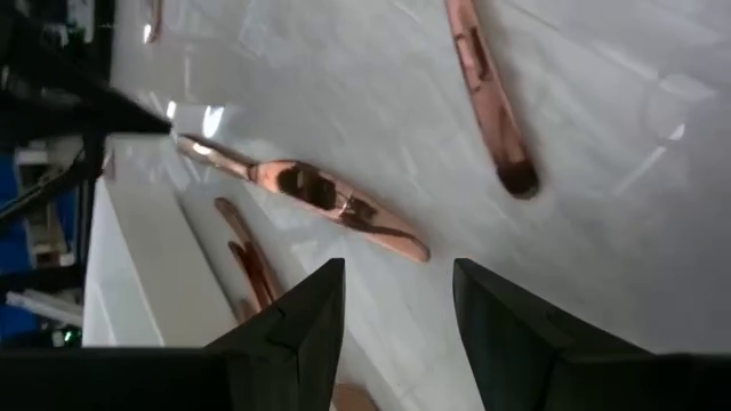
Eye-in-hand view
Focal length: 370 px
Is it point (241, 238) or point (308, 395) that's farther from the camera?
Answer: point (241, 238)
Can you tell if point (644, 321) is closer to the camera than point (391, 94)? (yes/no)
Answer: yes
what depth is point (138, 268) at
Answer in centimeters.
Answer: 21.2 centimetres
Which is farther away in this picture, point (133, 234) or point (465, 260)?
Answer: point (133, 234)
